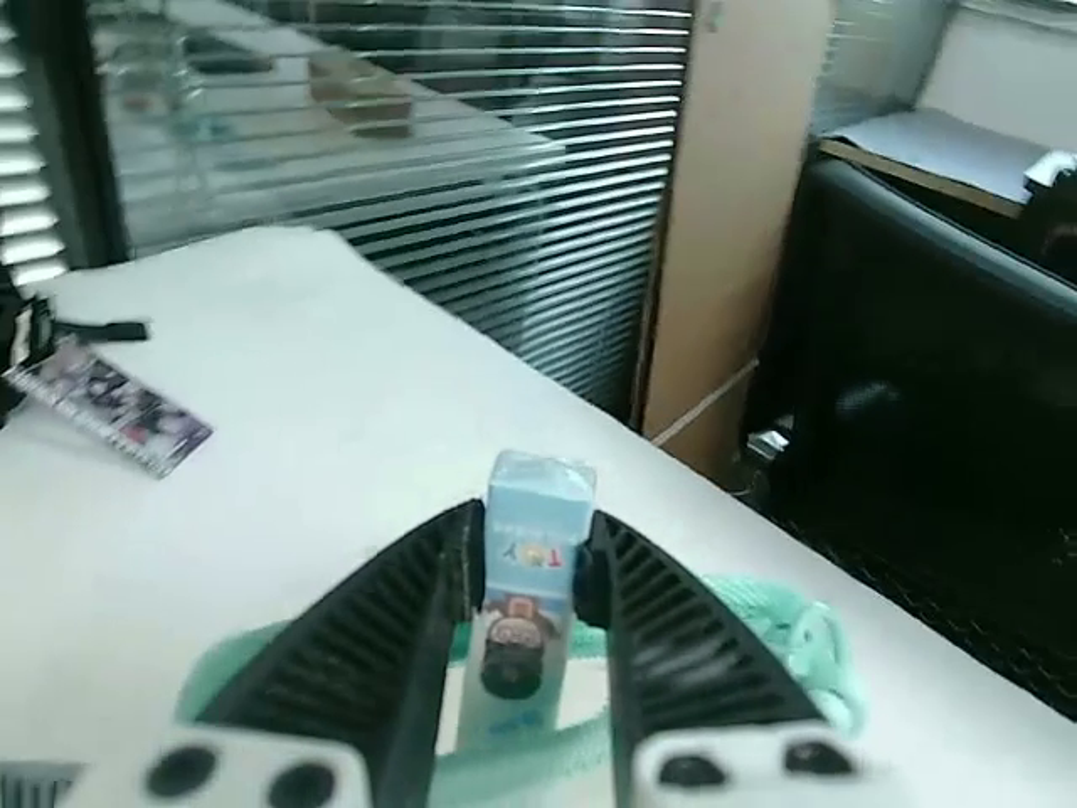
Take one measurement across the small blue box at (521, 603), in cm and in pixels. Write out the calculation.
Real span ≈ 1.6 cm
Opposite edges: (483, 598), (573, 611)
Span in the image = √((573 - 483)² + (611 - 598)²) = 91 px
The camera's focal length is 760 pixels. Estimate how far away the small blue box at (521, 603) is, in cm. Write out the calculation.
Depth = focal length · real span / span in the image = 760 · 1.6 / 91 = 13.4 cm
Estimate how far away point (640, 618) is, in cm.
10.4
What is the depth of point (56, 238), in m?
0.557
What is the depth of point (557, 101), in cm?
87.2
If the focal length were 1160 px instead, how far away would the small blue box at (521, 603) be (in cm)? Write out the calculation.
Depth = focal length · real span / span in the image = 1160 · 1.6 / 91 = 20.4 cm
